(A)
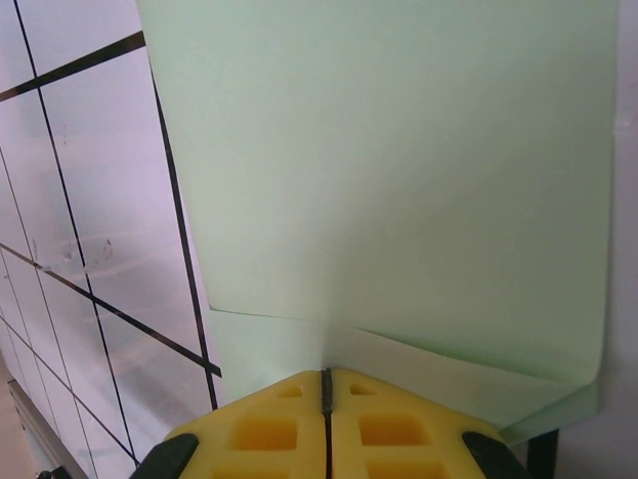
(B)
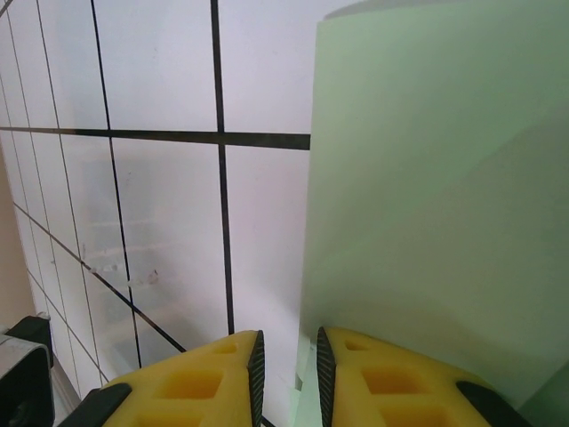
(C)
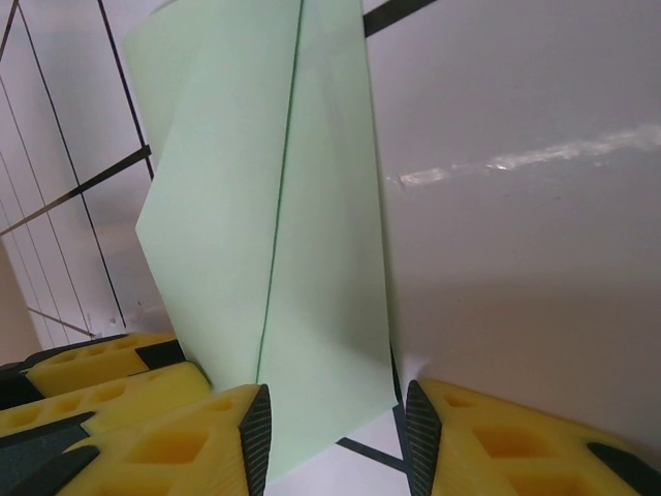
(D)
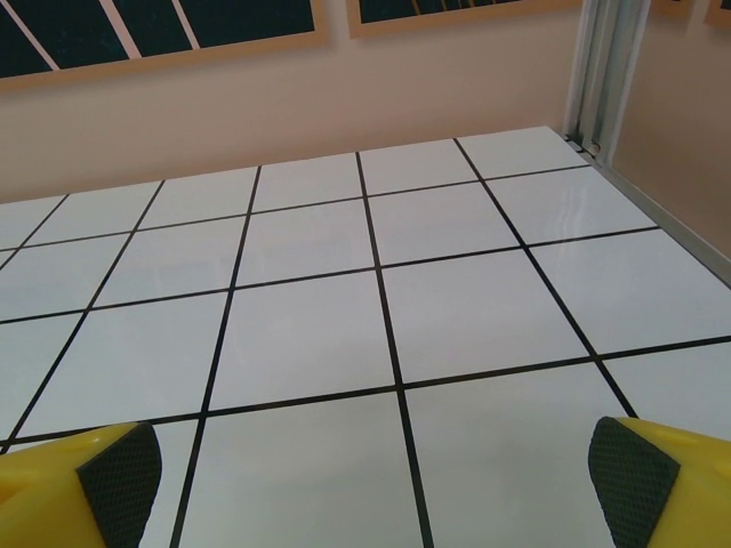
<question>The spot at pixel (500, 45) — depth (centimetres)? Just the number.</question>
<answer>43.1</answer>
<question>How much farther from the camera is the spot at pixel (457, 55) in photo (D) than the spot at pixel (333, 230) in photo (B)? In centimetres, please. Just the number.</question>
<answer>34.7</answer>
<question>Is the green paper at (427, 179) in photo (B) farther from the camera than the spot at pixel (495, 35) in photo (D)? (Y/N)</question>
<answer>N.</answer>
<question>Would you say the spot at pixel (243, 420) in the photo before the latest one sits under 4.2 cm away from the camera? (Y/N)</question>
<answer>N.</answer>
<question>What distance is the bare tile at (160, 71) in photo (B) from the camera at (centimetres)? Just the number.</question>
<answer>13.3</answer>
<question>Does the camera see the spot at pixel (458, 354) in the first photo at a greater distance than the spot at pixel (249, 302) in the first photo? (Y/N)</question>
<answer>N.</answer>
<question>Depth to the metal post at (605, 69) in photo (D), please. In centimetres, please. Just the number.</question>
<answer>42.2</answer>
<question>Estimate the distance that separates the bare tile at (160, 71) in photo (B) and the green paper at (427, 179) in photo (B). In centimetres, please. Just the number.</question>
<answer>11.1</answer>
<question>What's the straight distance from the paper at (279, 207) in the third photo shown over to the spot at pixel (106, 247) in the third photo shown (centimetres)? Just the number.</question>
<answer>15.9</answer>
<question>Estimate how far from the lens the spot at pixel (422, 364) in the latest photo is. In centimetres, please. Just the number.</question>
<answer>23.8</answer>
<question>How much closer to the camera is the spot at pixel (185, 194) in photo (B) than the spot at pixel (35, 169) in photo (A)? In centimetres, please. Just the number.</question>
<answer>7.0</answer>
